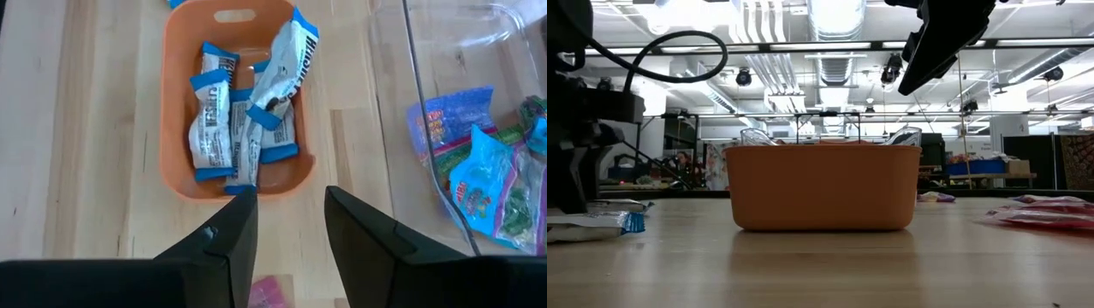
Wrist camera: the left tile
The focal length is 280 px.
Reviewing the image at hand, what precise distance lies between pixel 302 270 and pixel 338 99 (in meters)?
0.15

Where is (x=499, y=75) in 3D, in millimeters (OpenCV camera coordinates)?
(208, -73, 260)

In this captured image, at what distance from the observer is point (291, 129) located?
233 millimetres

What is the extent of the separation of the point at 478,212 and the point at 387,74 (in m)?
0.14

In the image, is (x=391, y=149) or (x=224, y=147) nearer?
(x=224, y=147)

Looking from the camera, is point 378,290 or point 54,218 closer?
point 378,290

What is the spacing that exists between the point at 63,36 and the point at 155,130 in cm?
14.2

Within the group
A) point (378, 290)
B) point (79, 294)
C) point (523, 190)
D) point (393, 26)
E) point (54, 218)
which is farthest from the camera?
point (393, 26)

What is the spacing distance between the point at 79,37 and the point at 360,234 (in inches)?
12.73

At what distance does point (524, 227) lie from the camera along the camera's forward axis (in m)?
0.20

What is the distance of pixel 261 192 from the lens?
0.732 feet

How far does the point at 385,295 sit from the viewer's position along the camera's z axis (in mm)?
65

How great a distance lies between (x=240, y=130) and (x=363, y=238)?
17.1 centimetres

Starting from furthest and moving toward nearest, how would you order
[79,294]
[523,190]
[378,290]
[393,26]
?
1. [393,26]
2. [523,190]
3. [378,290]
4. [79,294]

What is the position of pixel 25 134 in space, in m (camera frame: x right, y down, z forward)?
(-0.224, -0.018, 0.253)

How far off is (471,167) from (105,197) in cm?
28.8

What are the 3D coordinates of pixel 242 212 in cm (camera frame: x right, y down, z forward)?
(-0.9, 1.7, 8.0)

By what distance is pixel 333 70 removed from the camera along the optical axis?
0.866ft

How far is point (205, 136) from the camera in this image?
0.708ft

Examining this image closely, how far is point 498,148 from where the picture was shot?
0.673ft

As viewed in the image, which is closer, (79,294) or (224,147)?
(79,294)

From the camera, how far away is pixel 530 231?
19.6cm

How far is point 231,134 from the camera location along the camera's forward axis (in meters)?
0.23
